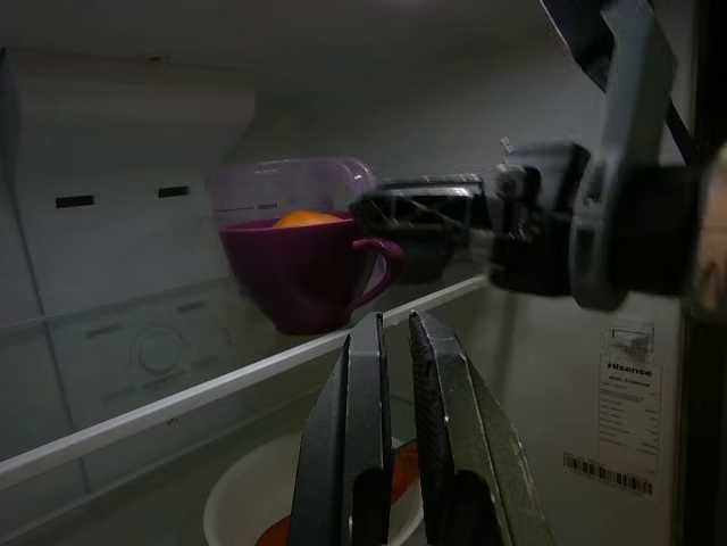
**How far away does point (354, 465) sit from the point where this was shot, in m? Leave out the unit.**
0.069

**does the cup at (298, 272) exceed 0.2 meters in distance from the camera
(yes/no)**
yes

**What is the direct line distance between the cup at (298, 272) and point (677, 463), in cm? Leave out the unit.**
32.0

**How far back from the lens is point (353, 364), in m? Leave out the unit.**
0.086

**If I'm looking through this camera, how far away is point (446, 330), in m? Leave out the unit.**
0.094

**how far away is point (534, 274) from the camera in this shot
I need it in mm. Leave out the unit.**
174

